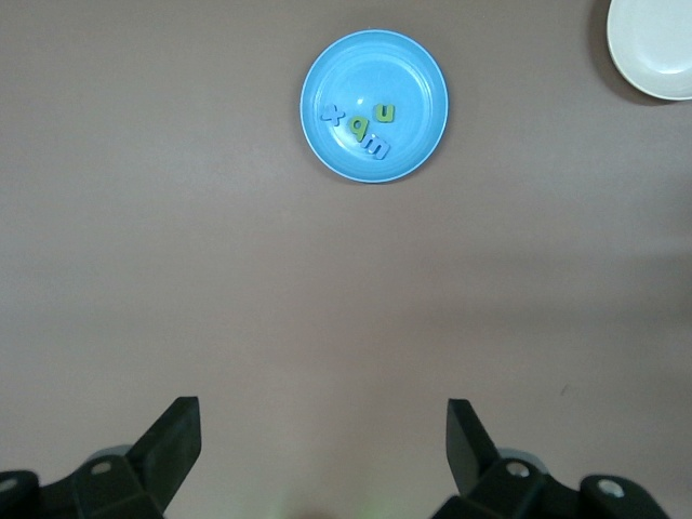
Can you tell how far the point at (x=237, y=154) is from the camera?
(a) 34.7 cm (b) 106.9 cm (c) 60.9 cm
c

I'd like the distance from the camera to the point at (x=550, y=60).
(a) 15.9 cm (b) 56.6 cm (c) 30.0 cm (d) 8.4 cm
b

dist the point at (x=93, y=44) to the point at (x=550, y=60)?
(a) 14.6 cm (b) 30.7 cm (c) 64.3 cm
c

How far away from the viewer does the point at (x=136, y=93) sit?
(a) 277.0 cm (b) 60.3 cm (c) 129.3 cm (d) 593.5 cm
b

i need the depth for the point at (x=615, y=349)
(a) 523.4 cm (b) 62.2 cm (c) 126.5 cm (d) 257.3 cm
b

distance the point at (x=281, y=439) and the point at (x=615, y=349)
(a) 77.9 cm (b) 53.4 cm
b

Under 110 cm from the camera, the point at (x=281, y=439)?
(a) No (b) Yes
b

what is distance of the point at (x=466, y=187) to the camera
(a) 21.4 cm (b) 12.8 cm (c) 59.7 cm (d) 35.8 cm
c

